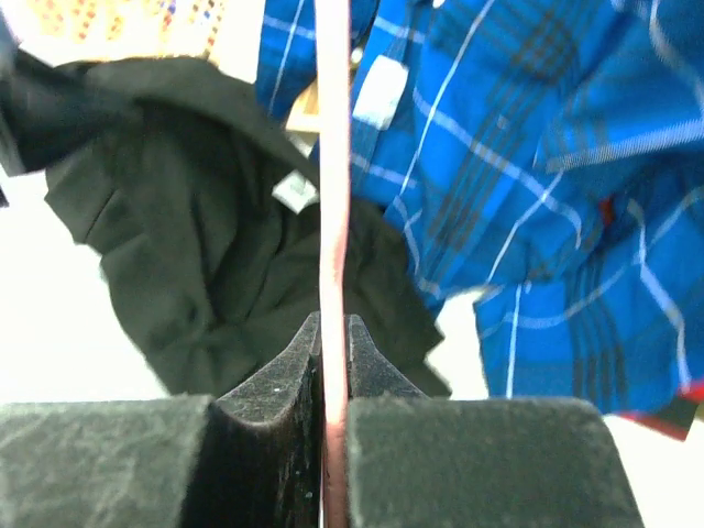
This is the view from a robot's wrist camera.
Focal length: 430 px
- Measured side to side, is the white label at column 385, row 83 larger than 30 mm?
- yes
